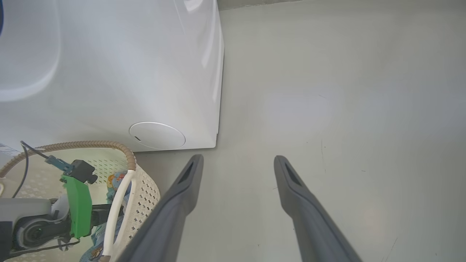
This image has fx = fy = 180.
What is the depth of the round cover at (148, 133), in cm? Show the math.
Physical size ≈ 10.2 cm
Endpoints: (129, 129), (184, 142)
Apparent size = √((184 − 129)² + (142 − 129)²) = 57 px
Distance = focal length × physical size / apparent size = 180 × 10.2 / 57 = 32.2 cm
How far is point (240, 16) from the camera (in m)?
0.737
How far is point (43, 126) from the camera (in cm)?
32.4
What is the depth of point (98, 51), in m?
0.196
